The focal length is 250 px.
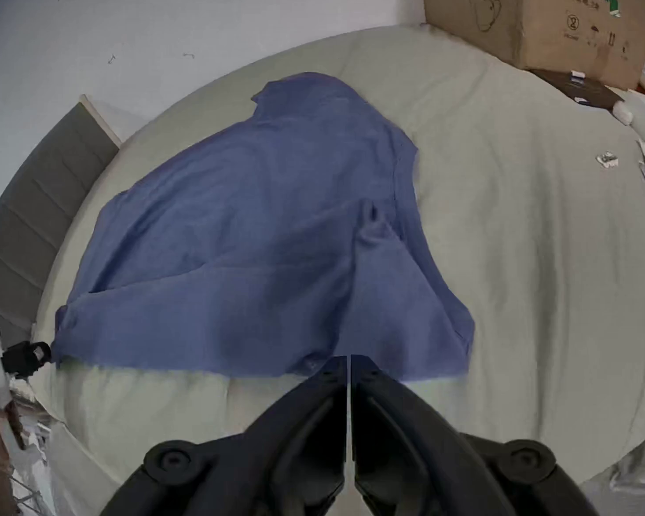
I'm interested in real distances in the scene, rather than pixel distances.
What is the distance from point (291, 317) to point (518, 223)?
0.651ft

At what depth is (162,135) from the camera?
596 mm

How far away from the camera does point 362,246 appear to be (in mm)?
194

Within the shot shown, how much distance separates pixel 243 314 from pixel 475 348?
0.560 feet

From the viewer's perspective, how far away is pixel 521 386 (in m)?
0.110

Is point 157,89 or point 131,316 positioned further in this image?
point 157,89

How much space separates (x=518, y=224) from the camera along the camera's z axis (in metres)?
0.163

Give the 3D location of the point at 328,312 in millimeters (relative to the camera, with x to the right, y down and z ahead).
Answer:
(4, 39, 177)

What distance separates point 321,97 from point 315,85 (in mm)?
47

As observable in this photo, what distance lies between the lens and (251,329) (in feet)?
0.598

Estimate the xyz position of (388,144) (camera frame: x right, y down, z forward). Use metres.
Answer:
(0.070, -0.123, 0.245)

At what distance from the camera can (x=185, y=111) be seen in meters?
0.658

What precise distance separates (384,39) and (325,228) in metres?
0.692

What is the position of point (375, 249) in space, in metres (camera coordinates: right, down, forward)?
(0.040, -0.006, 0.188)

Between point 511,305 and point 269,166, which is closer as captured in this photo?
point 511,305

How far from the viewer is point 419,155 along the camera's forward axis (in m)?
0.232

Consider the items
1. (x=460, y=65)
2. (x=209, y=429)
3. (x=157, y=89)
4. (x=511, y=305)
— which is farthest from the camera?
(x=157, y=89)

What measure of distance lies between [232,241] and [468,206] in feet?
0.736

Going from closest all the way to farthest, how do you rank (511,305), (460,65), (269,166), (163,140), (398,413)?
(398,413) < (511,305) < (269,166) < (460,65) < (163,140)

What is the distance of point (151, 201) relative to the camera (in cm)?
34.1

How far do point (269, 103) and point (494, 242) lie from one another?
0.383m

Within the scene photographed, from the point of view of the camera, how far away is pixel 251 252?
0.739ft
